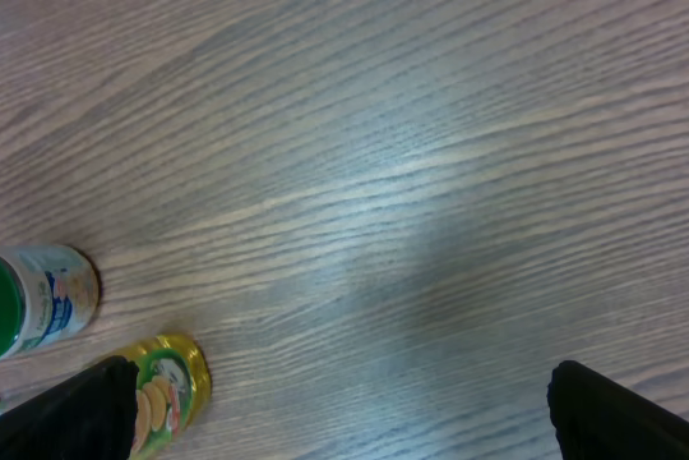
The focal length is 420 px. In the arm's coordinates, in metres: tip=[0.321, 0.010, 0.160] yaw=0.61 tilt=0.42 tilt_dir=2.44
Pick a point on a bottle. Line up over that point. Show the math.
Bottle: pixel (22, 289)
Spot straight below the gripper: (383, 277)
Offset right in the picture ≈ -0.199 m
Offset up in the picture ≈ -0.004 m
Picture right, in the arm's axes = (cos(yaw), sin(yaw)) = (cos(0.61), sin(0.61)) = (0.820, 0.573)
Picture up, in the arm's axes = (-sin(yaw), cos(yaw)) = (-0.573, 0.820)
Move = offset right × picture right + offset up × picture up = -0.199 × (0.820, 0.573) + (-0.004) × (-0.573, 0.820) = (-0.161, -0.117) m
Goal = tip + move = (0.321, 0.010) + (-0.161, -0.117) = (0.160, -0.107) m
Distance to move = √((-0.161)² + (-0.117)²) = 0.199 m
Already lined up (within 0.02 m)? 0.199 ≥ 0.02, so no
